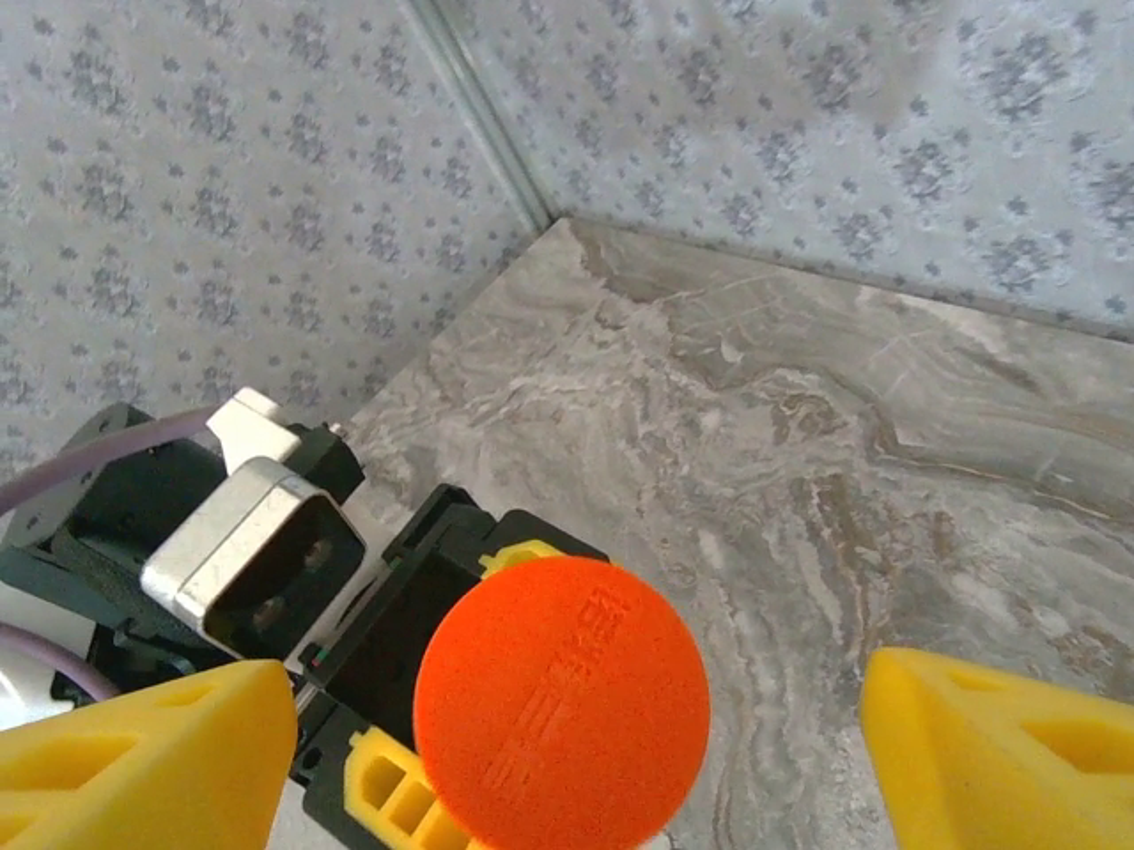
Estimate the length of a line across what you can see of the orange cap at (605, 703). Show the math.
Actual size ≈ 4.9 cm
Opposite edges: (415, 703), (709, 703)
Size in the image = 709 - 415 = 294 px
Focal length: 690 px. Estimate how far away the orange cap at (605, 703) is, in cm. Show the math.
Depth = focal length * actual size / size in the image = 690 * 4.9 / 294 = 11.5 cm
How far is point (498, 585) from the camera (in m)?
0.124
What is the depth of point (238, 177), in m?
0.655
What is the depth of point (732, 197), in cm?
61.1
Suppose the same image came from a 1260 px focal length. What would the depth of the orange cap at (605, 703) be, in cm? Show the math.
Depth = focal length * actual size / size in the image = 1260 * 4.9 / 294 = 21.0 cm
